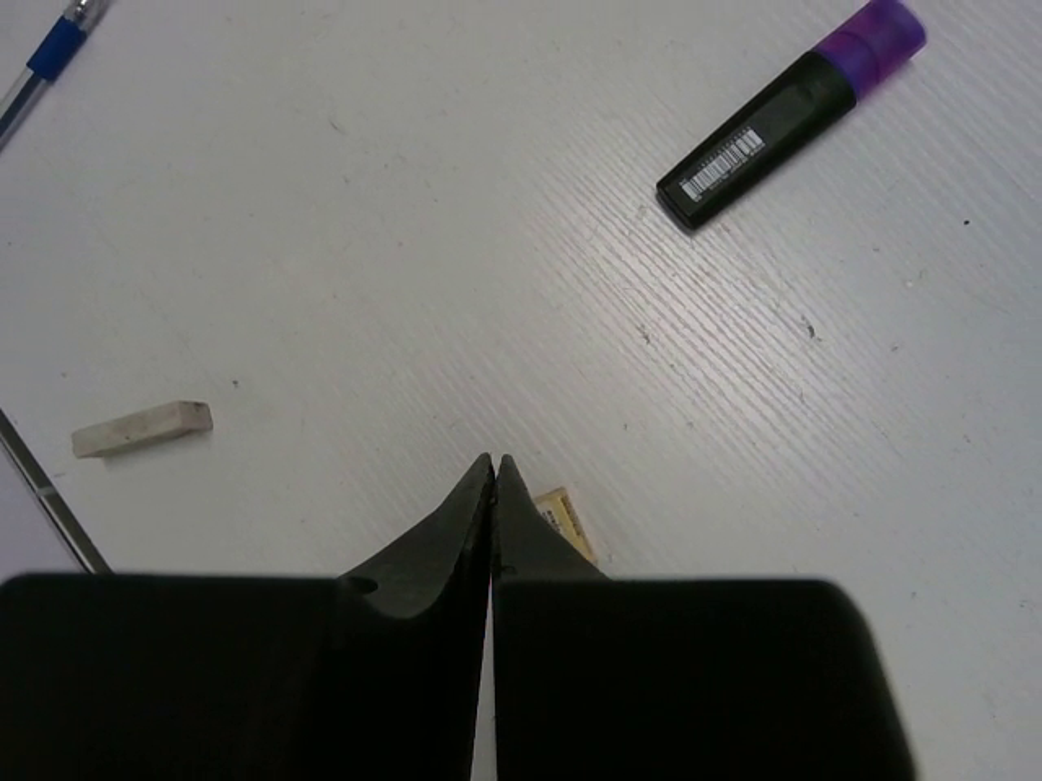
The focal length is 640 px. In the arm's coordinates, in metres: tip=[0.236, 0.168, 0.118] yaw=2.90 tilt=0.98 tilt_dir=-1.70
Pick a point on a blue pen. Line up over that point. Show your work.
Blue pen: pixel (67, 36)
Where the gripper would land: (550, 463)
Gap right in the picture: about -0.227 m
Gap up in the picture: about 0.197 m
Picture right, in the arm's axes = (cos(yaw), sin(yaw)) = (cos(2.90), sin(2.90)) = (-0.971, 0.239)
Picture up, in the arm's axes = (-sin(yaw), cos(yaw)) = (-0.239, -0.971)
Move = gap right * picture right + gap up * picture up = -0.227 * (-0.971, 0.239) + 0.197 * (-0.239, -0.971) = (0.173, -0.246) m
New position = tip + move = (0.236, 0.168) + (0.173, -0.246) = (0.409, -0.078) m
Length of the move = sqrt(0.173^2 + (-0.246)^2) = 0.301 m
Lined up before the move (within 0.02 m)? 0.301 >= 0.02, so no
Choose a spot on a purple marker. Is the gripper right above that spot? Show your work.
Purple marker: pixel (805, 101)
Where the gripper would land: (550, 463)
Gap right in the picture: about 0.095 m
Gap up in the picture: about 0.133 m
Picture right, in the arm's axes = (cos(yaw), sin(yaw)) = (cos(2.90), sin(2.90)) = (-0.971, 0.239)
Picture up, in the arm's axes = (-sin(yaw), cos(yaw)) = (-0.239, -0.971)
Move = gap right * picture right + gap up * picture up = 0.095 * (-0.971, 0.239) + 0.133 * (-0.239, -0.971) = (-0.124, -0.106) m
New position = tip + move = (0.236, 0.168) + (-0.124, -0.106) = (0.112, 0.062) m
Length of the move = sqrt((-0.124)^2 + (-0.106)^2) = 0.163 m
Lined up (within 0.02 m)? 0.163 >= 0.02, so no
